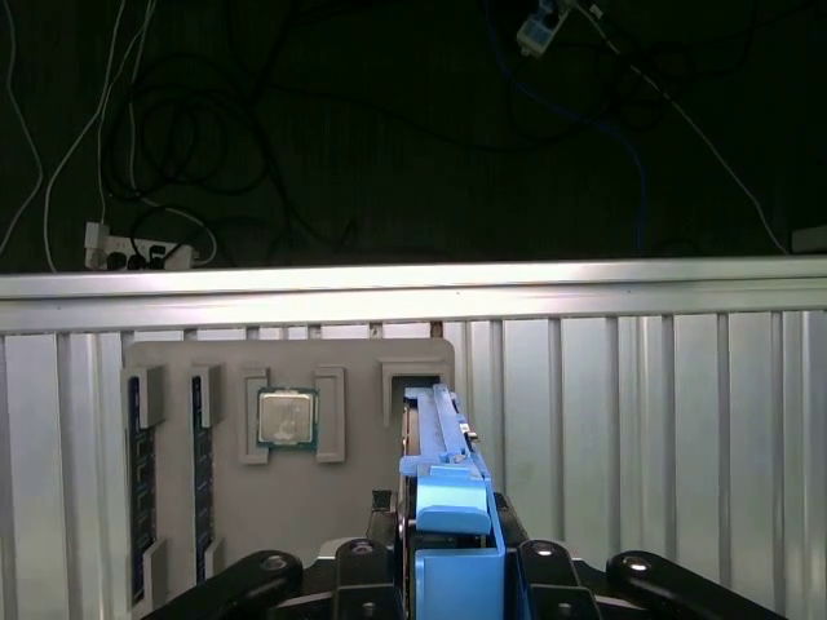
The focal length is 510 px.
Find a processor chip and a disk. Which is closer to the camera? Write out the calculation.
Processor chip: at (286, 419), depth ≈ 31.4 cm
Disk: at (447, 496), depth ≈ 12.4 cm
Compare the depths: 12.4 < 31.4
Answer: disk
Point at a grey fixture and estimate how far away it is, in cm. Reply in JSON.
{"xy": [296, 530], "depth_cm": 32.7}
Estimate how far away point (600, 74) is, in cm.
118.3
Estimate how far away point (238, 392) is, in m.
0.32
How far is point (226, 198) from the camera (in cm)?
114.4
